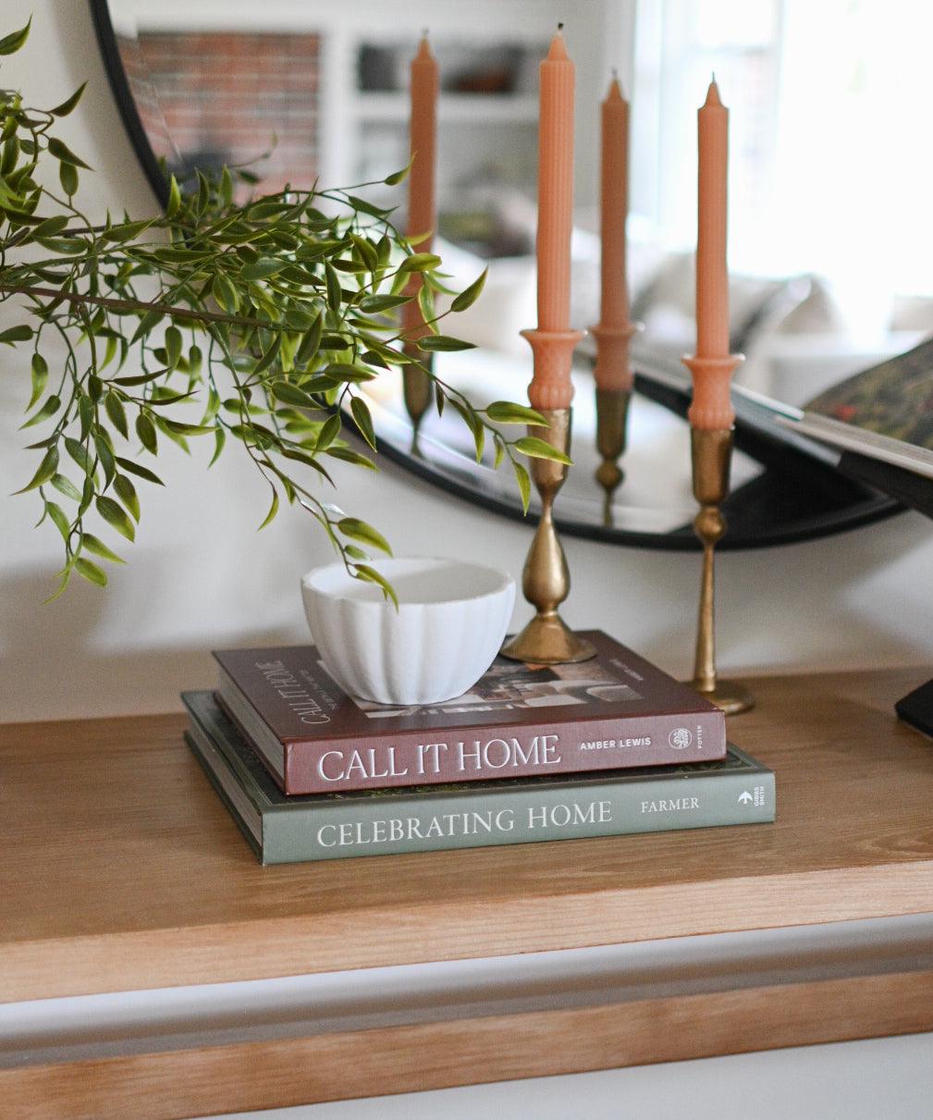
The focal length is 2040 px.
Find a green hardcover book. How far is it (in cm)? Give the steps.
Location: (470, 805)
Endpoints: (223, 800), (774, 808)
Span in pixels = sqrt((774 - 223)^2 + (808 - 800)^2) = 551 px
Actual span: about 31.0 cm
Distance = focal length * actual span / span in pixels = 2040 * 31.0 / 551 = 114.8 cm
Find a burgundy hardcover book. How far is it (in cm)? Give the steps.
Location: (465, 725)
Endpoints: (237, 720), (720, 720)
Span in pixels = 720 - 237 = 483 px
Actual span: about 27.7 cm
Distance = focal length * actual span / span in pixels = 2040 * 27.7 / 483 = 117.0 cm
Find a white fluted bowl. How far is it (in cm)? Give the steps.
Location: (411, 633)
Endpoints: (313, 633), (508, 621)
Span in pixels = sqrt((508 - 313)^2 + (633 - 621)^2) = 195 px
Actual span: about 11.2 cm
Distance = focal length * actual span / span in pixels = 2040 * 11.2 / 195 = 117.2 cm
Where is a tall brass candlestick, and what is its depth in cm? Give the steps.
Location: (710, 536)
Endpoints: (706, 359), (727, 715)
Span in pixels = sqrt((727 - 706)^2 + (715 - 359)^2) = 357 px
Actual span: about 23.4 cm
Distance = focal length * actual span / span in pixels = 2040 * 23.4 / 357 = 133.7 cm
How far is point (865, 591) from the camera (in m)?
1.521
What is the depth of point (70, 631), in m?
1.367
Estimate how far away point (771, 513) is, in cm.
146.6
